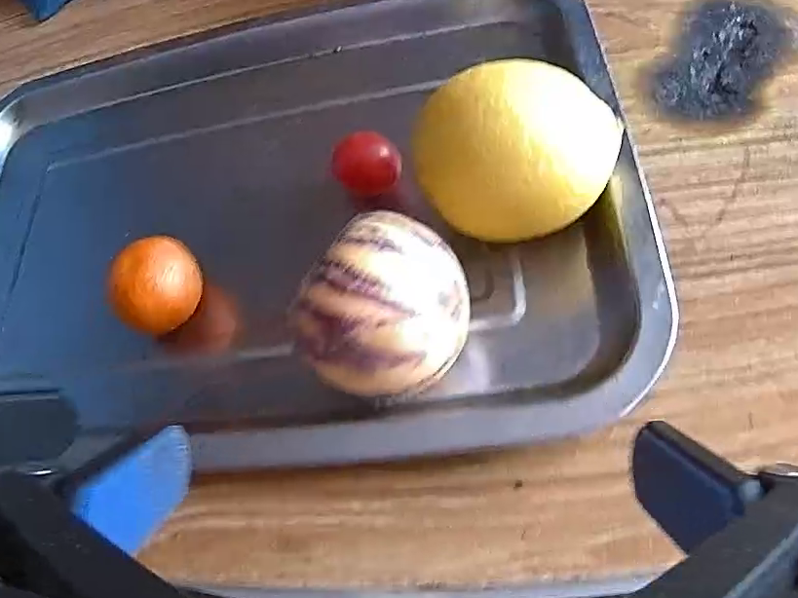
If y coordinates were measured upward from the bottom edge of the photo, which of the yellow citrus fruit near (516, 151) or the purple-striped melon would have the larger y?
the yellow citrus fruit
Filling the blank in 'the yellow citrus fruit near (516, 151) is to the ___ of the small mandarin near (156, 285)', which word makes it true, right or left?
right
Taking image rows numbered from the top, is the row of the yellow citrus fruit near (516, 151) minus the row of the purple-striped melon negative or positive?
negative
After rotating the frame by 180°, which direction from the yellow citrus fruit near (516, 151), right or left, would you look to find the purple-striped melon?
right
Scanning the image right to left, which of the small mandarin near (156, 285) or the purple-striped melon would the arm reach last?
the small mandarin
